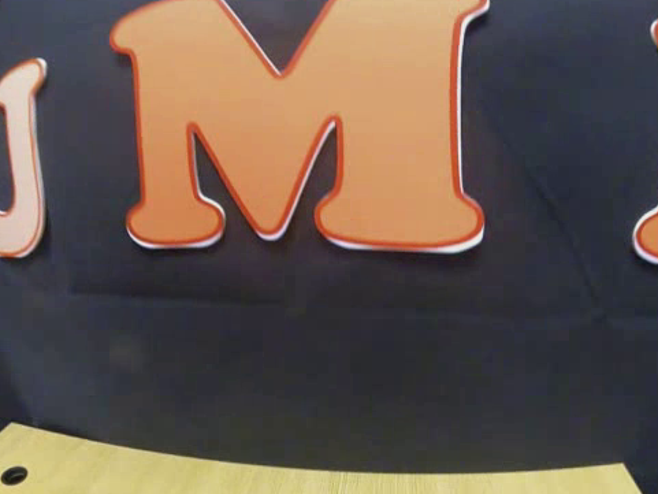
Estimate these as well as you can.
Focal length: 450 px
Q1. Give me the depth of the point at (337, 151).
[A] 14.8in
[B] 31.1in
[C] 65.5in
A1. [A] 14.8in

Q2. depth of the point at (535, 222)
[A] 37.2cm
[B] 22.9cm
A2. [A] 37.2cm

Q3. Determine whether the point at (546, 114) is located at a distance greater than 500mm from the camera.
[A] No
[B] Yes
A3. [A] No

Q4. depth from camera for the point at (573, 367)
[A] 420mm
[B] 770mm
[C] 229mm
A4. [A] 420mm

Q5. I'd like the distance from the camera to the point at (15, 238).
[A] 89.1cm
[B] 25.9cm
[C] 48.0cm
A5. [C] 48.0cm

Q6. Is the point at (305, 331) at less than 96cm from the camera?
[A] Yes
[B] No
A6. [A] Yes

